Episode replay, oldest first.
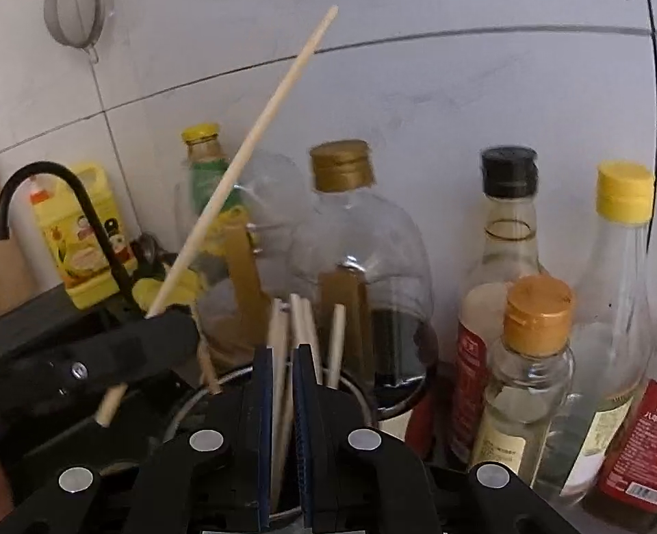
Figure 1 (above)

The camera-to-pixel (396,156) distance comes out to 31 cm.
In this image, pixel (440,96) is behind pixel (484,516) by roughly 20 cm.
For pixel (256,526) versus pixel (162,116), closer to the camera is pixel (256,526).
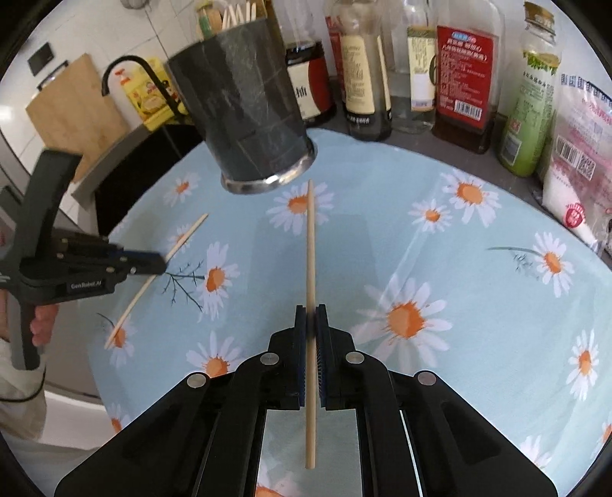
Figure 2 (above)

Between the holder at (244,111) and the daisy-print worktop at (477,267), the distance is 22 cm.
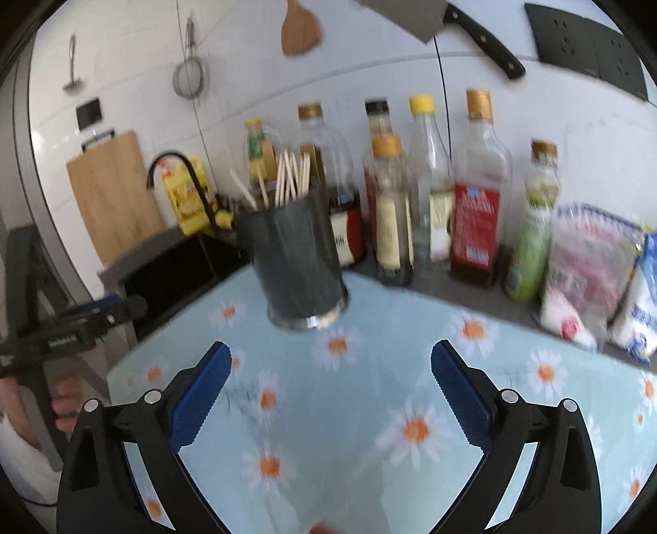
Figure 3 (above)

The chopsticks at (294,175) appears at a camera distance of 30 cm.
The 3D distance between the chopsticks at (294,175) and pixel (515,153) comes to 29 cm.
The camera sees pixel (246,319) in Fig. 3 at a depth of 35 cm.
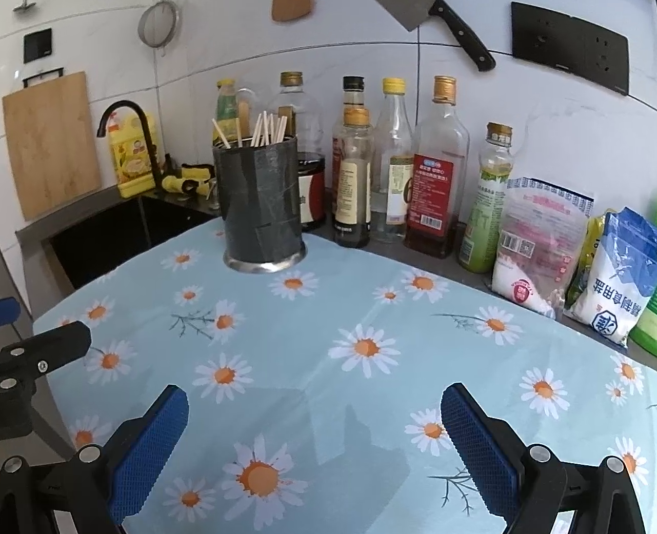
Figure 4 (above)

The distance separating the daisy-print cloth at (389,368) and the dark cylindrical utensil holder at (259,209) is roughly 23 cm.
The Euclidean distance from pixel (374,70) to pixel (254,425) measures 50 cm.
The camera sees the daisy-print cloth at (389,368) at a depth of 27 cm.
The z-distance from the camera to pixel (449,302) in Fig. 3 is 30 cm.
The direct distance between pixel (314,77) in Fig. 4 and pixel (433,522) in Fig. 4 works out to 62 cm.
